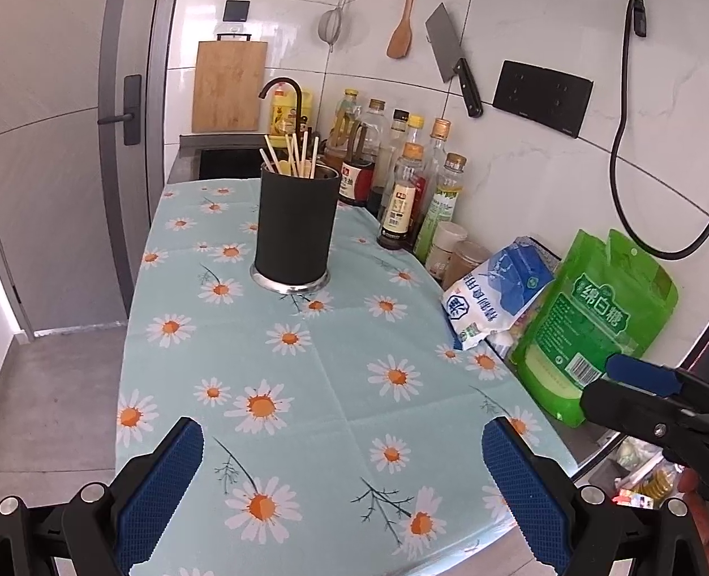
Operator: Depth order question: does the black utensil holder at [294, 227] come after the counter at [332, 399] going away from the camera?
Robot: yes
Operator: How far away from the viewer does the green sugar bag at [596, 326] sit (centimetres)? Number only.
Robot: 33.7
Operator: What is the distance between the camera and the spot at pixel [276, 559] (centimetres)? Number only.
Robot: 19.9
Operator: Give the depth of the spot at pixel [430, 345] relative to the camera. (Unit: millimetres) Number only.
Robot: 445
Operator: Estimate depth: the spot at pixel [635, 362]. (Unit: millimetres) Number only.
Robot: 174
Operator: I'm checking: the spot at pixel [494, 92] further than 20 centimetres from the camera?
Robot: yes
